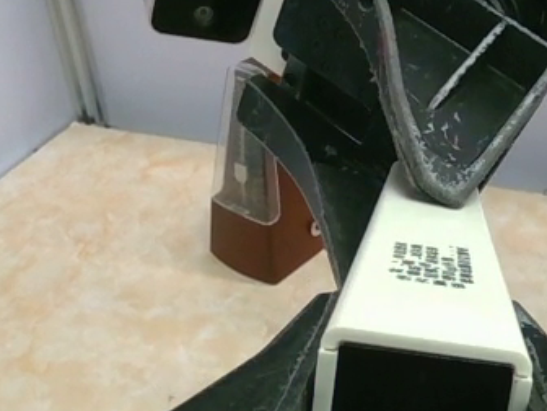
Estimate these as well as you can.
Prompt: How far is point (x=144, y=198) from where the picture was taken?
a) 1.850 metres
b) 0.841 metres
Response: b)

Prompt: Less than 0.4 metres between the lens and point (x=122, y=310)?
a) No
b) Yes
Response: a)

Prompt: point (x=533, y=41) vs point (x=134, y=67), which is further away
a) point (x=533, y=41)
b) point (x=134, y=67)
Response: b)

